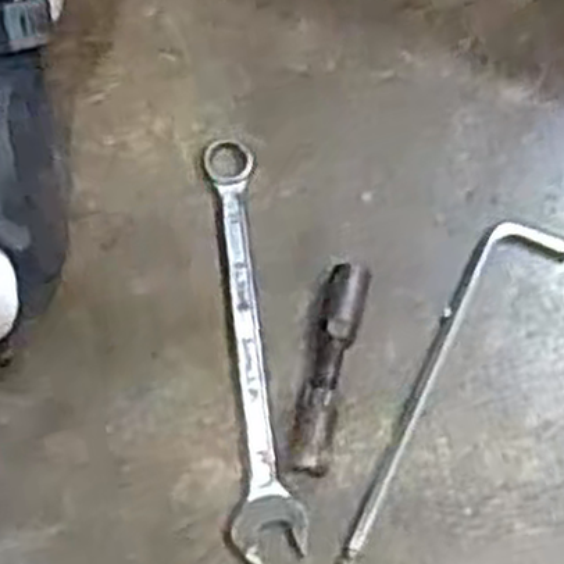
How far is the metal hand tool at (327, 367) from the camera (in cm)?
52.4
